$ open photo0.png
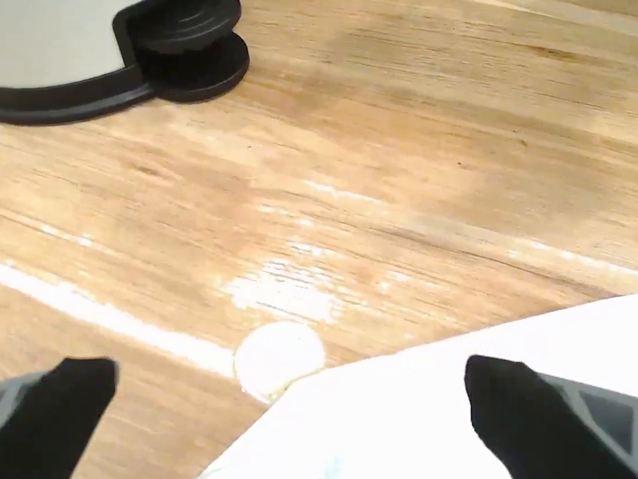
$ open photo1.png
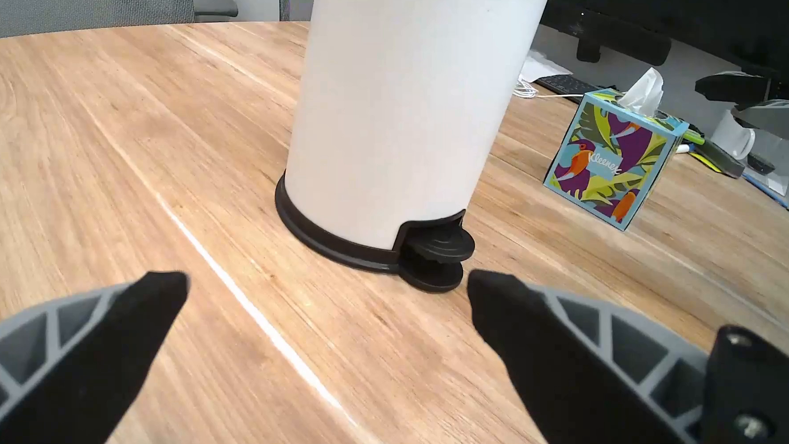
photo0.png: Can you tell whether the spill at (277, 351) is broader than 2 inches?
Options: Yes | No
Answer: No
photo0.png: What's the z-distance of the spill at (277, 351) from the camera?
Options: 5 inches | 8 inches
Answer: 8 inches
